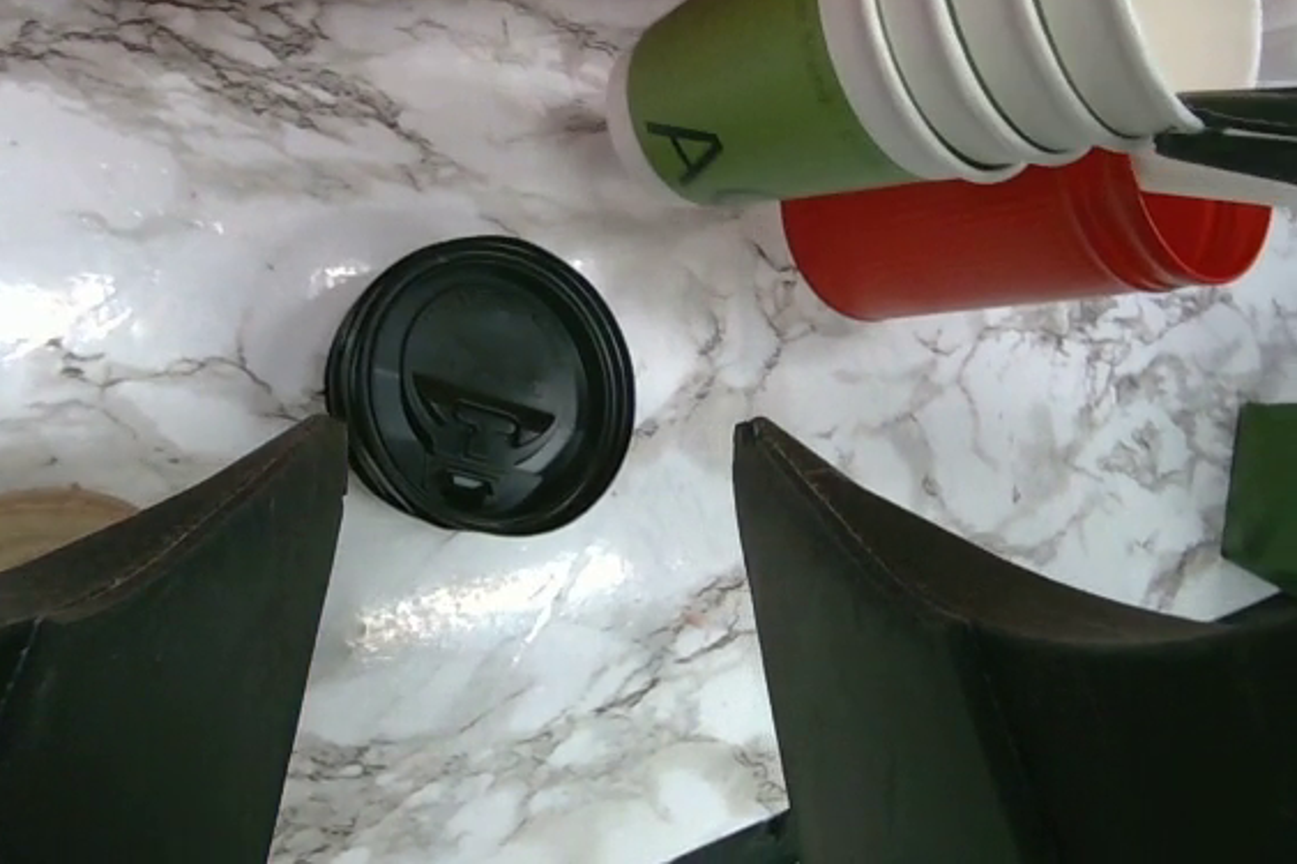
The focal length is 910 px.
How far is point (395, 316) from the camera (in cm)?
27.1
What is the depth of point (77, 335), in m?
0.267
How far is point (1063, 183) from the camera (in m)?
0.300
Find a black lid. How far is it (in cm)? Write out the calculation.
Position in the image: (480, 381)
Opposite edges: (325, 385), (632, 385)
Apparent span = 632 - 325 = 307 px
Actual span ≈ 9.8 cm
Depth = focal length * actual span / apparent span = 910 * 9.8 / 307 = 29.0 cm
